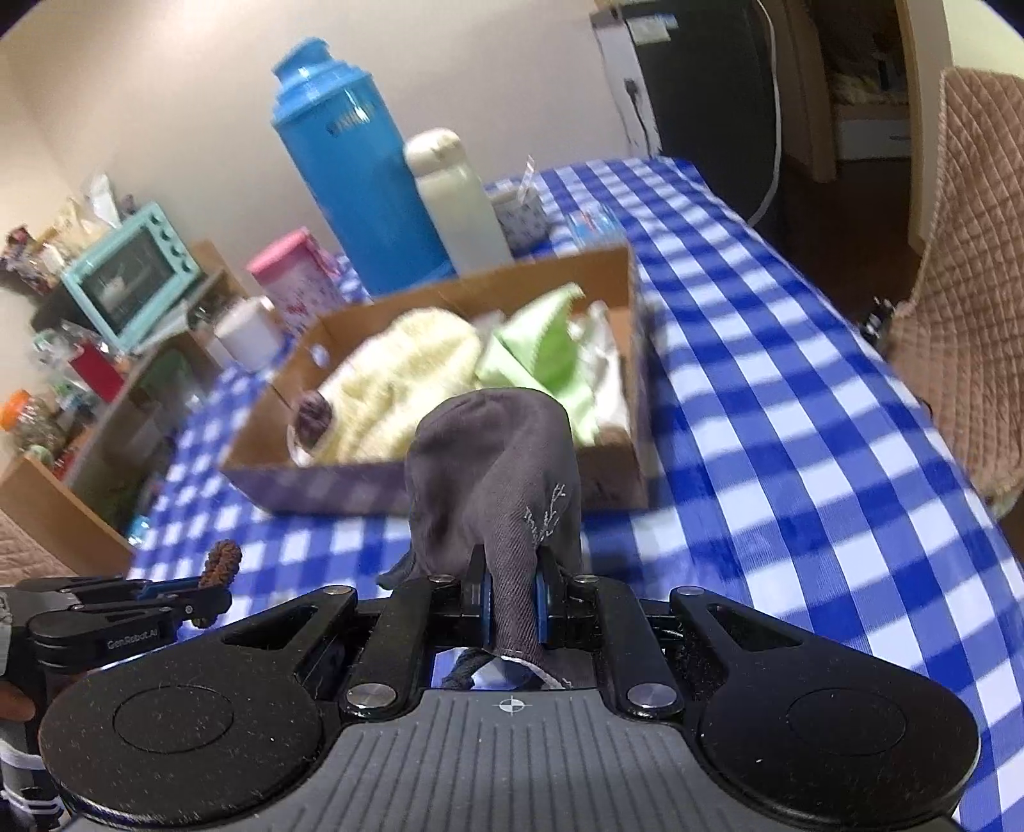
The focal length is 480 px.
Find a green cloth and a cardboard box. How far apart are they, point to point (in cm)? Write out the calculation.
Green cloth: pixel (531, 351), depth ≈ 30.8 cm
Cardboard box: pixel (261, 469), depth ≈ 33.2 cm
Offset in the image plane ≈ 22.0 cm
Depth offset = 33.2 - 30.8 = 2.4 cm
Distance = √(offset in the image plane² + depth offset²) = √(22.0² + 2.4²) = 22.1 cm
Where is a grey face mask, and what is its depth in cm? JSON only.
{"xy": [492, 475], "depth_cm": 15.1}
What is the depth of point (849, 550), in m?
0.211
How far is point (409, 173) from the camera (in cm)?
47.4
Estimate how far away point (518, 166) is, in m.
1.100
